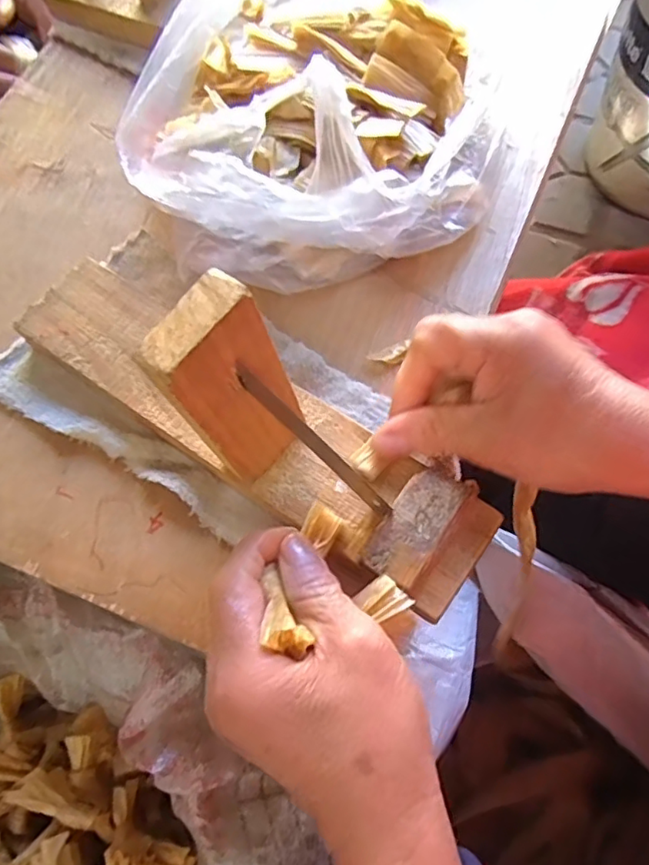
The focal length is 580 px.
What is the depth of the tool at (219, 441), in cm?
24.6
